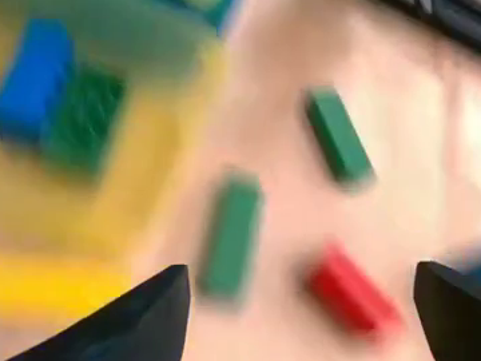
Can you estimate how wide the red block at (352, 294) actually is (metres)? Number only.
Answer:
0.028
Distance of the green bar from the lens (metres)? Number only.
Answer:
0.249
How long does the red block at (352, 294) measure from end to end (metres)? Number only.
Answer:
0.053
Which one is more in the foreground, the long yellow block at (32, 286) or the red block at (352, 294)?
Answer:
long yellow block
